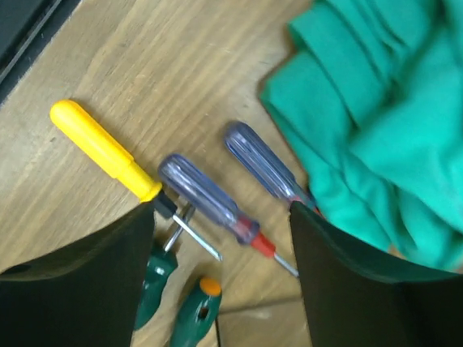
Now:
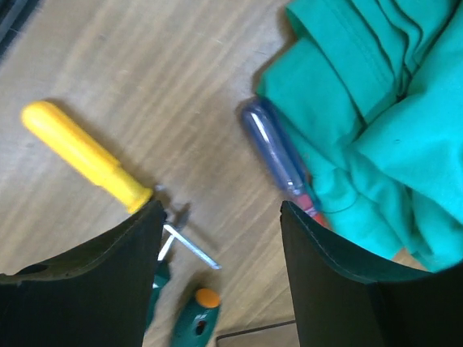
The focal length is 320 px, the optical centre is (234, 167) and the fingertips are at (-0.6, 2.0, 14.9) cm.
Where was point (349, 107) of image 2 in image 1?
[342, 113]
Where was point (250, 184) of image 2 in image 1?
[252, 181]
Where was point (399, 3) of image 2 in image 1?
[388, 23]
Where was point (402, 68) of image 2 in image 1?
[389, 80]
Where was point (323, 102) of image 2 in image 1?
[319, 108]
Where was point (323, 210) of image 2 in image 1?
[319, 207]
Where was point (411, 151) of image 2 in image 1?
[398, 153]
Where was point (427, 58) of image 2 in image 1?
[412, 71]
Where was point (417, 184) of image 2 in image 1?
[404, 183]
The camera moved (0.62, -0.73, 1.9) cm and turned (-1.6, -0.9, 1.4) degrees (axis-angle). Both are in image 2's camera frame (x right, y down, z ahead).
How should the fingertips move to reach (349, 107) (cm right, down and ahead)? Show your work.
Same point in image 1: (342, 113)
Lens distortion: small
Without the rotation = (342, 113) rotated by (1.6, 0.9, -1.4) degrees = (347, 101)
Shift in y = 101 - 107 = -6 px, too small to triangulate
Depth by eye ≈ 16.9 cm
Right of the camera = (x - centre x) · depth / focal length = (349 - 234) · 16.9 / 320 = 6.1 cm
Down from the camera = (y - centre y) · depth / focal length = (107 - 167) · 16.9 / 320 = -3.2 cm
Offset = (right, down, depth) - fingertips = (6.1, -3.2, 16.9) - (-0.6, 2.0, 14.9) = (6.7, -5.2, 2.0) cm
Between the fingers? no
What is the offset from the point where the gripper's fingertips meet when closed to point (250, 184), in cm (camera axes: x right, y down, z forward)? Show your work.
Same point in image 1: (252, 181)
Lens distortion: small
Without the rotation = (252, 181) rotated by (1.6, 0.9, -1.4) degrees = (257, 172)
Shift in y = 172 - 184 = -12 px
Pixels from centre = 172 - 167 = 5 px
Depth = (focal length · move down - pixels from centre · move ahead) / shift = (320 · (-0.73) - 5 · 1.9) / (-12) = (-233.6 - 9.5) / (-12) = -243.1 / (-12) = 20.3 cm
Right of the camera = (x - centre x) · depth / focal length = (250 - 234) · 20.3 / 320 = 1.0 cm
Down from the camera = (y - centre y) · depth / focal length = (184 - 167) · 20.3 / 320 = 1.1 cm
Offset = (right, down, depth) - fingertips = (1.0, 1.1, 20.3) - (-0.6, 2.0, 14.9) = (1.6, -0.9, 5.4) cm
Between the fingers? no
